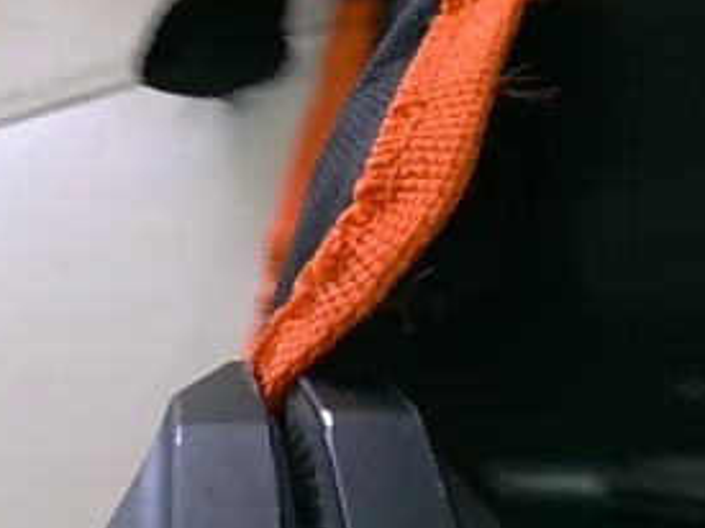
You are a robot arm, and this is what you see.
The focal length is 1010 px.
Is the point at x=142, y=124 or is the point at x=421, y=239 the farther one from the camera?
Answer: point at x=142, y=124
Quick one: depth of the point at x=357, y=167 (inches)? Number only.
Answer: 3.9
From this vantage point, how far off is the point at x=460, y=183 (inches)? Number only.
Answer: 3.7
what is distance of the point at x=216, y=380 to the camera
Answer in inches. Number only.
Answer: 3.3
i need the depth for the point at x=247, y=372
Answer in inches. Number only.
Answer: 3.4
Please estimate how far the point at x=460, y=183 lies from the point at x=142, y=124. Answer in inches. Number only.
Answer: 3.9
